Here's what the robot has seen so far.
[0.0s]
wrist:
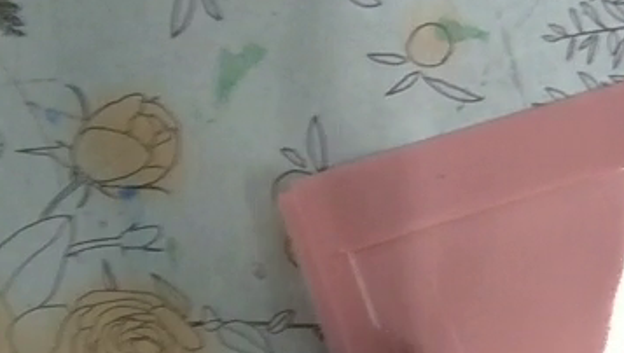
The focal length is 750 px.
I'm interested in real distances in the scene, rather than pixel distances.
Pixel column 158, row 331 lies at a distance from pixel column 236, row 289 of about 1.7 cm.
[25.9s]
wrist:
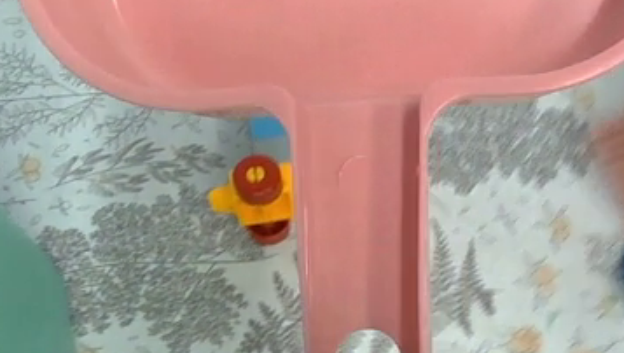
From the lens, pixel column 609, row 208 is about 46.7 cm away.
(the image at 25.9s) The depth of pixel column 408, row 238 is 14.1 cm.
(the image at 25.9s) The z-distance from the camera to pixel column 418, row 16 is 17.2 cm.
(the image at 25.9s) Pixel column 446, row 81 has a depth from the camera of 14.4 cm.
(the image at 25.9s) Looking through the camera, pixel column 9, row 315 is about 34.9 cm away.
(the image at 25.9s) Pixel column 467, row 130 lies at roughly 49.4 cm from the camera.
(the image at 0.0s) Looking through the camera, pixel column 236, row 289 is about 14.5 cm away.
